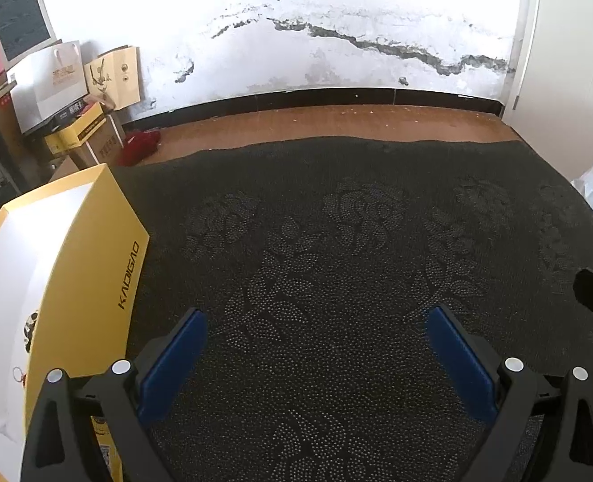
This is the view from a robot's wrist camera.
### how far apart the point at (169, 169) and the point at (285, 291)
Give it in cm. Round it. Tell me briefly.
The straight-line distance between the point at (169, 169) and the point at (285, 291) is 27cm.

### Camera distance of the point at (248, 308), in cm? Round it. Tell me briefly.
The point at (248, 308) has a depth from the camera of 23cm.

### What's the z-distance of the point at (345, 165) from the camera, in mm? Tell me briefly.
The camera is separated from the point at (345, 165) by 336mm.

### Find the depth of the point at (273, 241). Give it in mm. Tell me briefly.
The camera sees the point at (273, 241) at a depth of 270mm.

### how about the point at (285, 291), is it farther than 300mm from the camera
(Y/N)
N.

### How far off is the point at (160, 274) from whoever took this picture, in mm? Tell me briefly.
The point at (160, 274) appears at a camera distance of 255mm.

